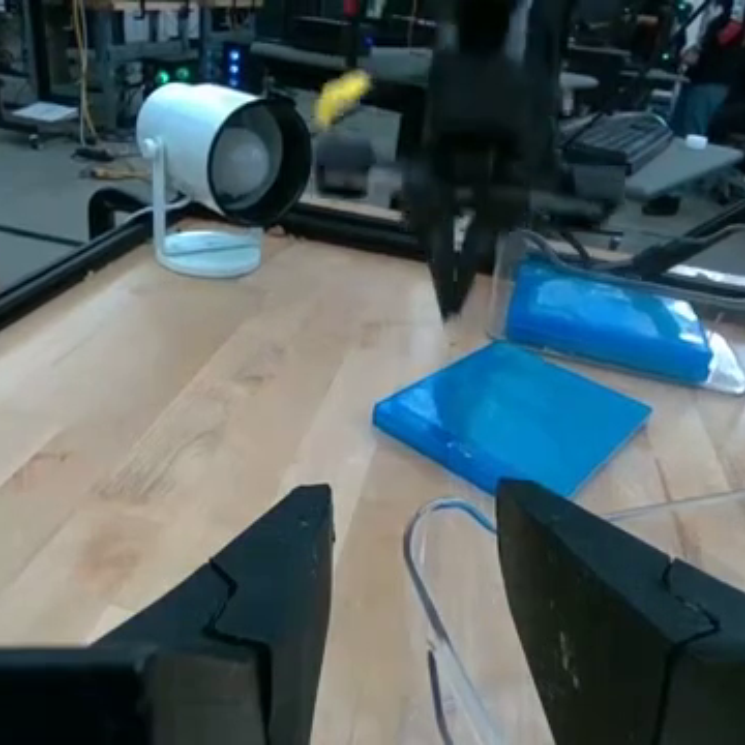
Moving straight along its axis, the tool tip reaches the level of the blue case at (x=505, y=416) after 33.8 centimetres.
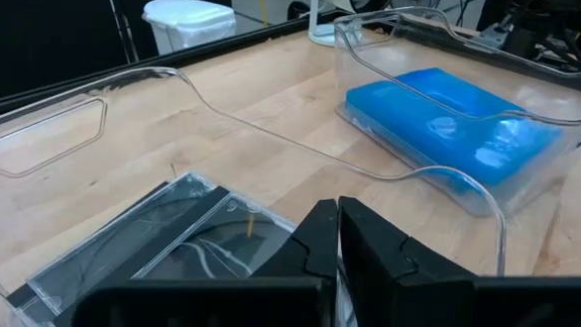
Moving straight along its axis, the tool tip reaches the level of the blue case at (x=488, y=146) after 18.2 centimetres.
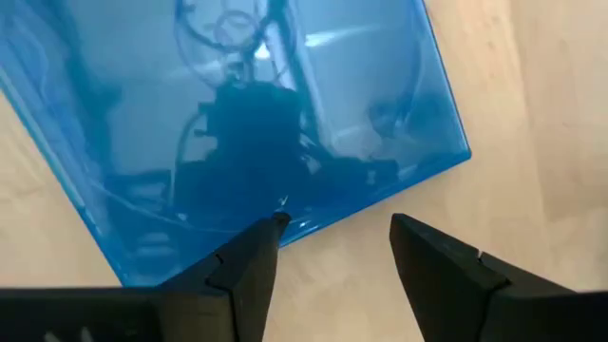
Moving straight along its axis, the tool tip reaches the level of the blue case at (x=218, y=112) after 1.3 centimetres.
